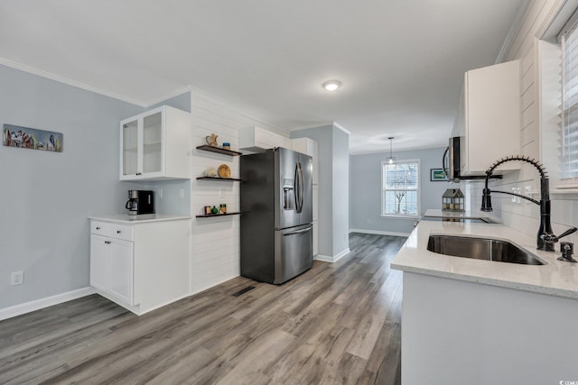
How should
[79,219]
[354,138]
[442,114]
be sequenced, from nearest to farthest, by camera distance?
[79,219] → [442,114] → [354,138]

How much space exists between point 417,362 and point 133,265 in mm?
2491

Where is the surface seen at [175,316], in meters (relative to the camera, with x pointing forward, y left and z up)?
(2.44, 1.14, -1.24)

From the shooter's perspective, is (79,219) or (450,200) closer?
(79,219)

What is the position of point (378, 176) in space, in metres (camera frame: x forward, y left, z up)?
(7.30, -2.71, 0.49)

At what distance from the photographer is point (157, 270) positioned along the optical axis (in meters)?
2.60

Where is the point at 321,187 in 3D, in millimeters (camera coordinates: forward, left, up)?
(4582, -606, 102)

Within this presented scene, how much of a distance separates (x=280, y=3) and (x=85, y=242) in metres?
3.33

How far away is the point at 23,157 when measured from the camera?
2520mm

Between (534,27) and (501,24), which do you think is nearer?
(534,27)

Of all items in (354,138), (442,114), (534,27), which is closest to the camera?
(534,27)

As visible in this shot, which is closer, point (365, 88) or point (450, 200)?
point (365, 88)

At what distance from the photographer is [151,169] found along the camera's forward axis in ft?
9.56

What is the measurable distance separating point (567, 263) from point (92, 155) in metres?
4.20

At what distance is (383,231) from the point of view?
7160mm

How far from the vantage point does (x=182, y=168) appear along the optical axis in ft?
9.55

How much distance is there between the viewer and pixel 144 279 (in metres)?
2.48

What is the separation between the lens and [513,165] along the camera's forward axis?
5.63 feet

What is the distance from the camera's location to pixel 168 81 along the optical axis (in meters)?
2.84

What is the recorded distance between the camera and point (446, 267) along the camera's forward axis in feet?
3.32

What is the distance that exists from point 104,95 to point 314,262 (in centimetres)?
398

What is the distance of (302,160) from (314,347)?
2.52m

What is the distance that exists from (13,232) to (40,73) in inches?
66.5
